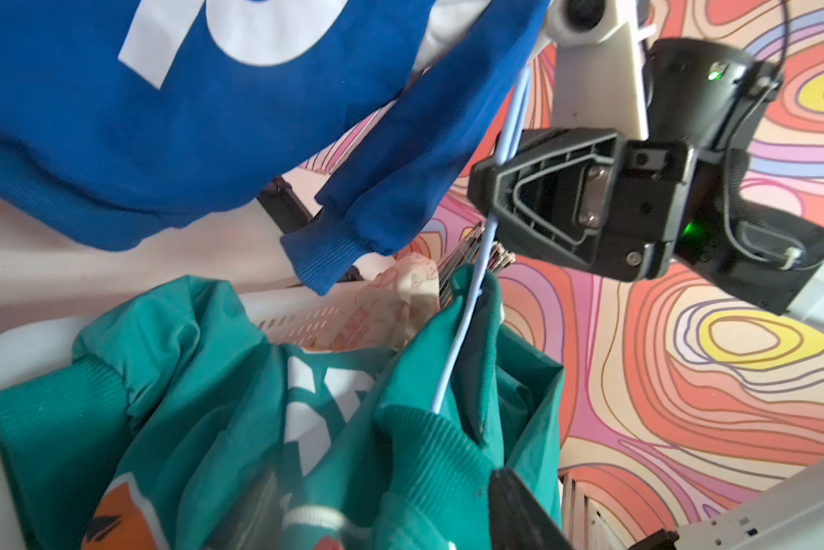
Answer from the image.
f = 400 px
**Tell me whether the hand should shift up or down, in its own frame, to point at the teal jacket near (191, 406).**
down

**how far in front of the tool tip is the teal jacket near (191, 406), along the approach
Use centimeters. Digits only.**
6.1

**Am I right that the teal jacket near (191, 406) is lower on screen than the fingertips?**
no

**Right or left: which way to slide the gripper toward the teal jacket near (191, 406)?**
left

